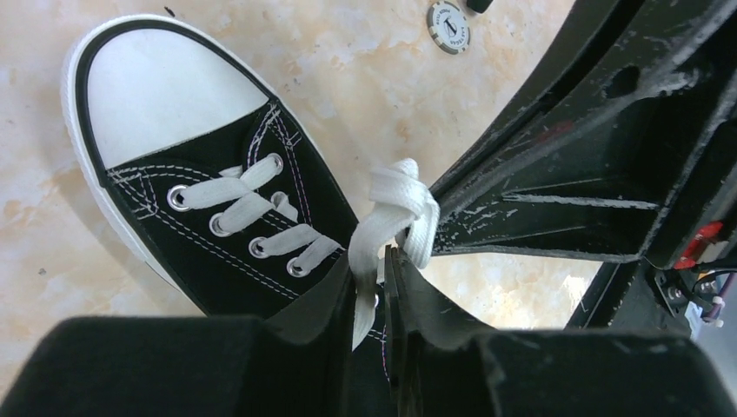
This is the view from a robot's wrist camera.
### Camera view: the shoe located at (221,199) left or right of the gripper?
left

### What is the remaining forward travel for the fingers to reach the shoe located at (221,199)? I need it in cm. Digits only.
0.9

